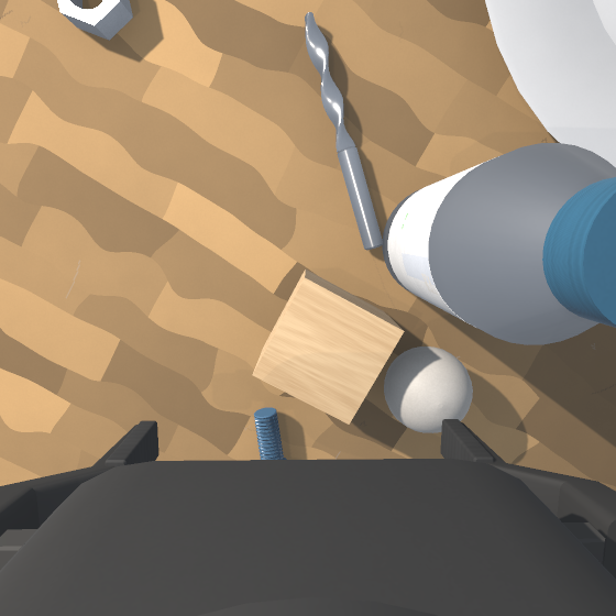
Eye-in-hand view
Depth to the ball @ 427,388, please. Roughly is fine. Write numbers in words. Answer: one hundred seventy-seven millimetres
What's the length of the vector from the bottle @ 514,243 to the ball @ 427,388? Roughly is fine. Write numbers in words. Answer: ninety-six millimetres
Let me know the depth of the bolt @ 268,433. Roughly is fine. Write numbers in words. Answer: two hundred six millimetres
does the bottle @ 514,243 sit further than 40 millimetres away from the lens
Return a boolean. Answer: true
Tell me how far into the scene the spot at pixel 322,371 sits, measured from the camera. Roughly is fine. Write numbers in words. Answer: one hundred sixty-eight millimetres
